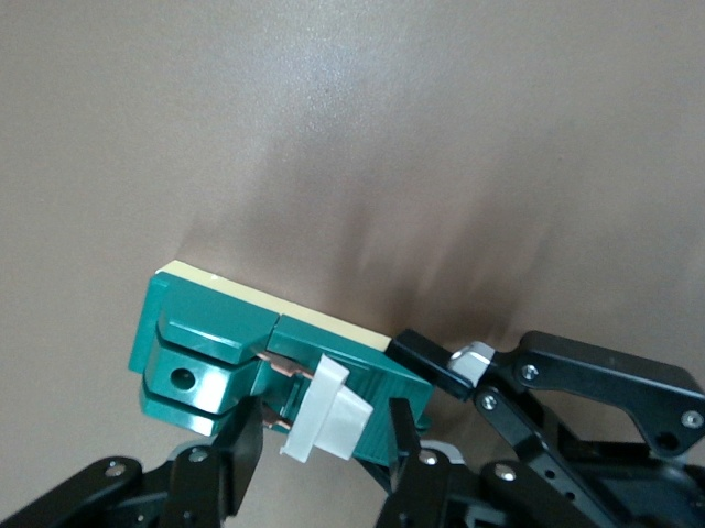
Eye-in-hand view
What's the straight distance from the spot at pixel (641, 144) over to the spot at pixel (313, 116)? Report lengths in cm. 13.0
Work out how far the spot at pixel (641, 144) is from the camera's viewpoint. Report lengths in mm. 167
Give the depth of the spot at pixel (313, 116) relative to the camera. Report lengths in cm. 16.7
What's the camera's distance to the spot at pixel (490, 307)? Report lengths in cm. 18.6
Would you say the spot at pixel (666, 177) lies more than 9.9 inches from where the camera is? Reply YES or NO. NO
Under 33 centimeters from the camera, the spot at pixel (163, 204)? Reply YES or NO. YES
